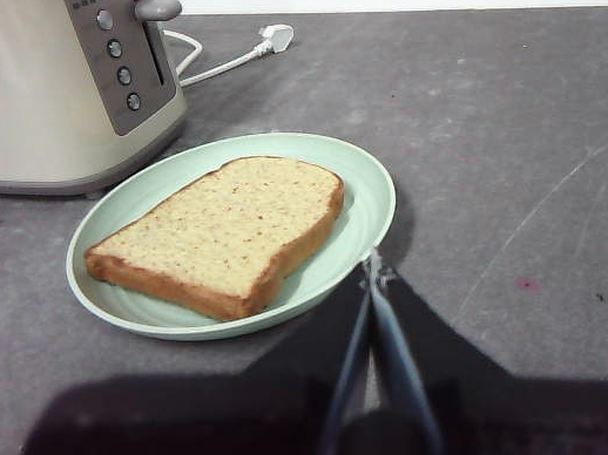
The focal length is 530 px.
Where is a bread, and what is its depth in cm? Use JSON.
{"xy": [223, 233], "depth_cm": 31.5}
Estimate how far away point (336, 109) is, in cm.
50.1
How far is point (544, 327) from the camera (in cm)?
26.6
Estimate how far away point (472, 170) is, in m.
0.392
